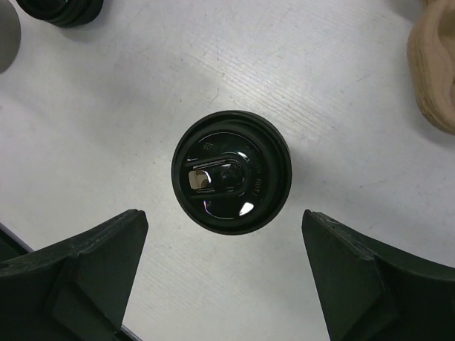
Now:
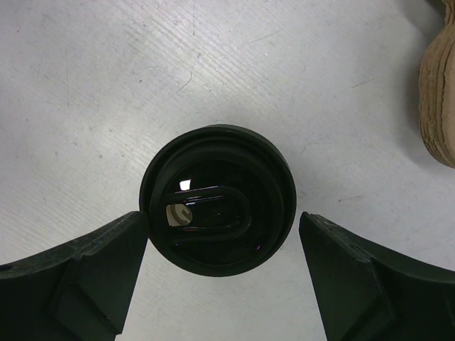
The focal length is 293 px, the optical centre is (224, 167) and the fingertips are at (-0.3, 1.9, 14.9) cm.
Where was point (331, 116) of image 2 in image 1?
[341, 109]
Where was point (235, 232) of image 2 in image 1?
[237, 191]
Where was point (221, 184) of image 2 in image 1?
[226, 152]
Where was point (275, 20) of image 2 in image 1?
[280, 38]
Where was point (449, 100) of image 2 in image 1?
[429, 70]
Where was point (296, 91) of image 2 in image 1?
[305, 92]
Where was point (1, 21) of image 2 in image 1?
[90, 75]
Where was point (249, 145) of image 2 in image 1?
[250, 124]
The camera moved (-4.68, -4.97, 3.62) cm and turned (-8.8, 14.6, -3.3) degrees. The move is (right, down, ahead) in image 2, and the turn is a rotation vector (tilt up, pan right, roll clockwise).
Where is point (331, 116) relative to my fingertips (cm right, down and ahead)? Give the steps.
Same point in image 1: (341, 109)
Lens distortion: small
With the camera's turn undone = (341, 109) rotated by (8.8, -14.6, 3.3) degrees = (268, 71)
Disparity in x = 268 − 331 = -63 px
Pixels from centre = 268 − 224 = 44 px
Depth = (focal length × move right − pixels from centre × move ahead) ÷ disparity = (293 × (-4.68) − 44 × 3.62) ÷ (-63) = (-1371.24 − 159.28) ÷ (-63) = -1530.52 ÷ (-63) = 24.3 cm
Right of the camera = (x − centre x) × depth ÷ focal length = (331 − 224) × 24.3 ÷ 293 = 8.9 cm
Down from the camera = (y − centre y) × depth ÷ focal length = (116 − 167) × 24.3 ÷ 293 = -4.2 cm
Offset = (right, down, depth) − fingertips = (8.9, -4.2, 24.3) − (-0.3, 1.9, 14.9) = (9.2, -6.1, 9.4) cm
Between the fingers? no
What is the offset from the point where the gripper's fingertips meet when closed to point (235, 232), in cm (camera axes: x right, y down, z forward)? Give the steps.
Same point in image 1: (237, 191)
Lens distortion: small
With the camera's turn undone = (237, 191) rotated by (8.8, -14.6, 3.3) degrees = (161, 144)
Disparity in y = 144 − 232 = -88 px
Pixels from centre = 144 − 167 = -23 px
Depth = (focal length × move down − pixels from centre × move ahead) ÷ disparity = (293 × (-4.97) − (-23) × 3.62) ÷ (-88) = (-1456.21 − (-83.26)) ÷ (-88) = -1372.95 ÷ (-88) = 15.6 cm
Right of the camera = (x − centre x) × depth ÷ focal length = (235 − 224) × 15.6 ÷ 293 = 0.6 cm
Down from the camera = (y − centre y) × depth ÷ focal length = (232 − 167) × 15.6 ÷ 293 = 3.5 cm
Offset = (right, down, depth) − fingertips = (0.6, 3.5, 15.6) − (-0.3, 1.9, 14.9) = (0.9, 1.6, 0.7) cm
Between the fingers? maybe
